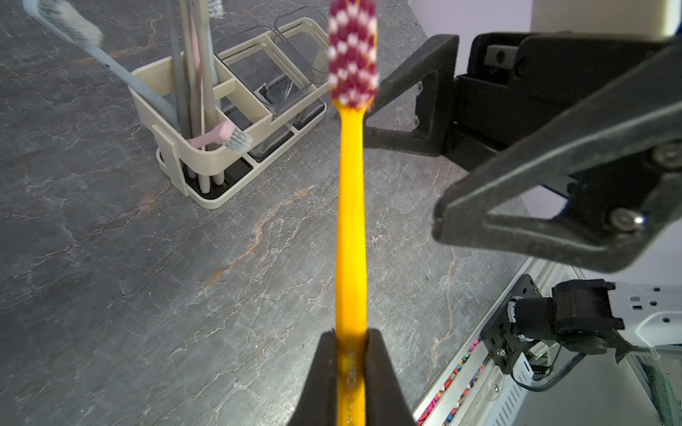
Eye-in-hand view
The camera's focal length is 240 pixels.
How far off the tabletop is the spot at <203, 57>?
~13.5 cm
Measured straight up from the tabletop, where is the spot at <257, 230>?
~0.0 cm
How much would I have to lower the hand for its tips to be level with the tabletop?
~19.5 cm
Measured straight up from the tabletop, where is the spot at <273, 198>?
~0.0 cm
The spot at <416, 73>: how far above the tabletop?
~22.3 cm
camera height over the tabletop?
~29.2 cm
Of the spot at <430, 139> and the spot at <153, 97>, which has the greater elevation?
the spot at <430, 139>
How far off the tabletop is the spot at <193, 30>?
~14.6 cm
